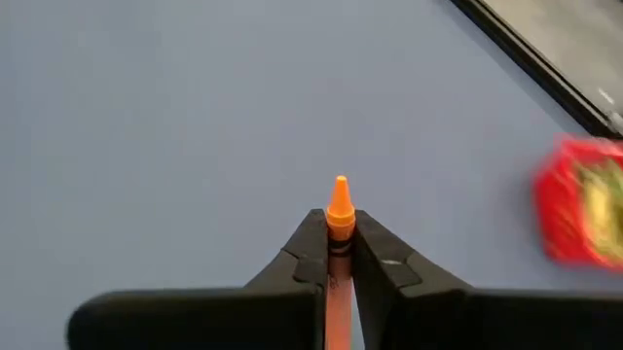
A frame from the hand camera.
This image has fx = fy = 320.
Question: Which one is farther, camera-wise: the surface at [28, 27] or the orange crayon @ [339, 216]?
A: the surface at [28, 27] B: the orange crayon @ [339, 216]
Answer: A

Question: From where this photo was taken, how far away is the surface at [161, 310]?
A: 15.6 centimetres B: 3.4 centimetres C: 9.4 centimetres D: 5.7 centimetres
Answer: B

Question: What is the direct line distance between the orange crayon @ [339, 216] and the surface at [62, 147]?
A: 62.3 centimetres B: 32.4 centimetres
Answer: B

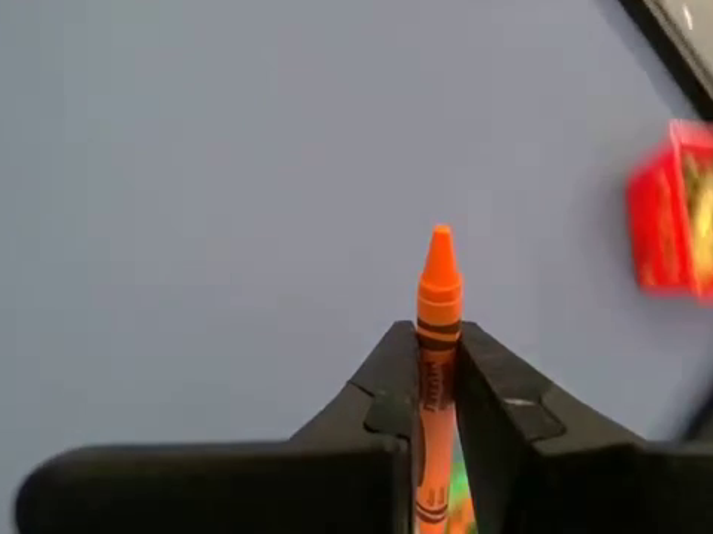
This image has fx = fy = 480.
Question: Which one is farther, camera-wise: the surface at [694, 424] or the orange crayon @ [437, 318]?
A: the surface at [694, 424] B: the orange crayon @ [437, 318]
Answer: A

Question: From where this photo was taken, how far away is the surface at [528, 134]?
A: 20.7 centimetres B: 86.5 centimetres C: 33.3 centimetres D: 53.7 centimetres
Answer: C

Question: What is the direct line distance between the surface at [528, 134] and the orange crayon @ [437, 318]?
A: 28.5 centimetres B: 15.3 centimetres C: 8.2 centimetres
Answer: A

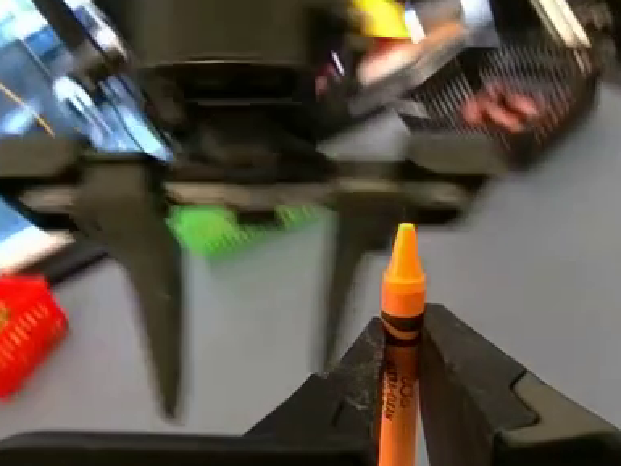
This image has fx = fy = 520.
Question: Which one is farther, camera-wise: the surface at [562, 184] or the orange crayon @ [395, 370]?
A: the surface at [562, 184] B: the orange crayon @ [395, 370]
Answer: A

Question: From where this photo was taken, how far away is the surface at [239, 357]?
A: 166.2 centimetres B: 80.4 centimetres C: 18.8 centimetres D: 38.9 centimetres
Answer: D

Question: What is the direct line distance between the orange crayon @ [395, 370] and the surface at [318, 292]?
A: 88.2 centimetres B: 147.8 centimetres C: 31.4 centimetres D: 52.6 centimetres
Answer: C

